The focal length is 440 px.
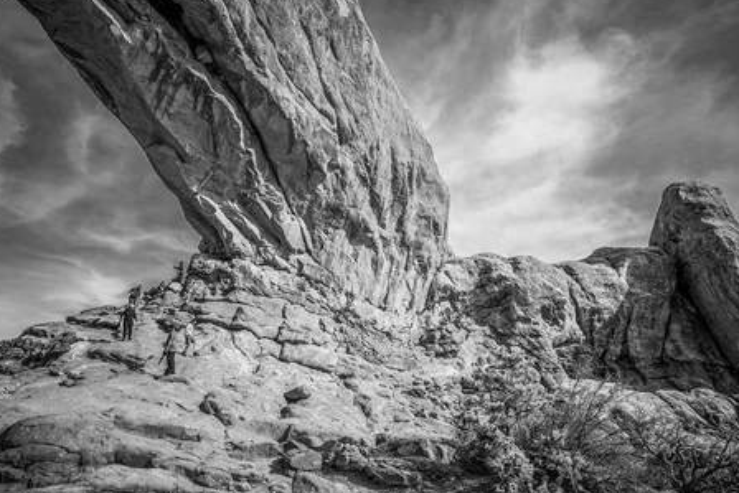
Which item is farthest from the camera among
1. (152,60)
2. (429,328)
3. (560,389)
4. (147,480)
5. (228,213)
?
(429,328)

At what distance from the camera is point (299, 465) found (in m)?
7.78

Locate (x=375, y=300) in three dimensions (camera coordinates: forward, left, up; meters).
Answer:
(19.64, -0.25, -2.50)

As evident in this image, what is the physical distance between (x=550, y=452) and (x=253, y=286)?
1176 cm

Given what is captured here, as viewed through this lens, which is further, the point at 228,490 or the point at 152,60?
the point at 152,60

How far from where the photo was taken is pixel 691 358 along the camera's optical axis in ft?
82.5

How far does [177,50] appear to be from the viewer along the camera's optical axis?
1438 centimetres

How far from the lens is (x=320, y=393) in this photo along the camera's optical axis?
41.7 feet

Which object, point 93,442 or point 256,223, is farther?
point 256,223

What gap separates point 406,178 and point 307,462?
15732 millimetres

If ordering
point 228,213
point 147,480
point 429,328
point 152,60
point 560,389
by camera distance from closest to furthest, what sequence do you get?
point 147,480, point 560,389, point 152,60, point 228,213, point 429,328

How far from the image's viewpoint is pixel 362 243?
1953 centimetres

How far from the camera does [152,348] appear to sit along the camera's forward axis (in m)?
12.4

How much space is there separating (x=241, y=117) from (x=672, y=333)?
26.6 metres

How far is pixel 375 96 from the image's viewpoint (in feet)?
66.3

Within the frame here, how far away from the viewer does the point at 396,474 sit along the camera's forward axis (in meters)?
7.52

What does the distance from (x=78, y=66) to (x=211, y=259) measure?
7523 mm

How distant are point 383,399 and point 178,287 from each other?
845 centimetres

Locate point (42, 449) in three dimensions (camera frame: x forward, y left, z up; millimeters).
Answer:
(6573, 5085, -3158)

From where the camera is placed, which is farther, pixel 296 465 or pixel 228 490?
pixel 296 465

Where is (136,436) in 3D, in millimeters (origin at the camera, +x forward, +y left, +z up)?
(7908, 4345, -3539)

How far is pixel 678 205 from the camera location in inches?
1131

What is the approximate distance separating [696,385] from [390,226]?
19.3 meters
